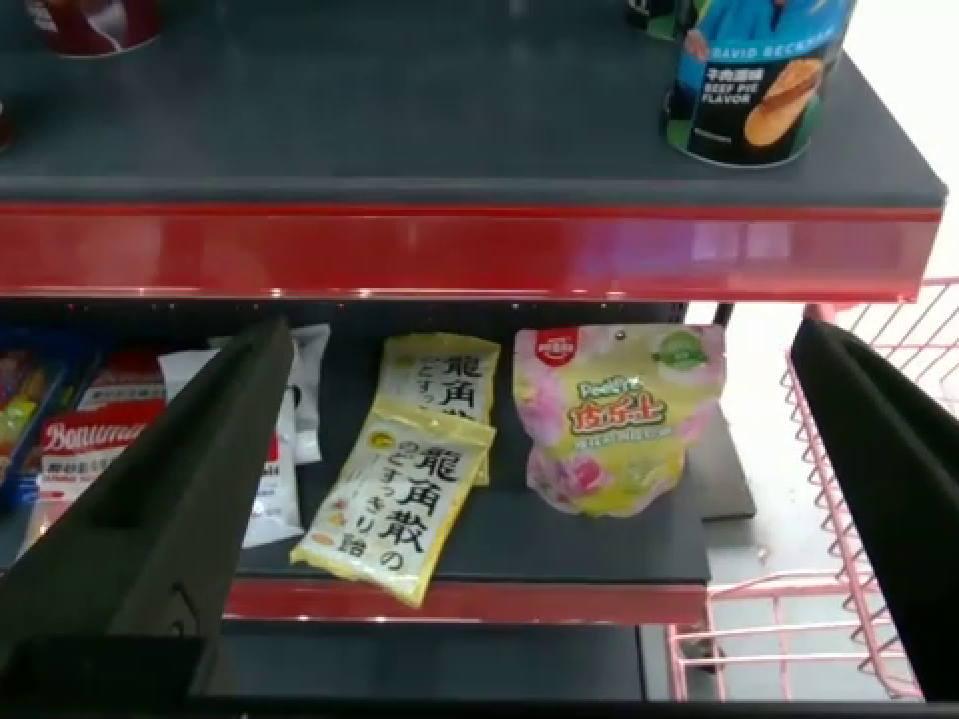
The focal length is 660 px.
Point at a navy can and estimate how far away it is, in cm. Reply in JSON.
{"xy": [760, 52], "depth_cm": 24.6}
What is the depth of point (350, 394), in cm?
75.6
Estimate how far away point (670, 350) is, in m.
0.550
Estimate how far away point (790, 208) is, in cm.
27.3
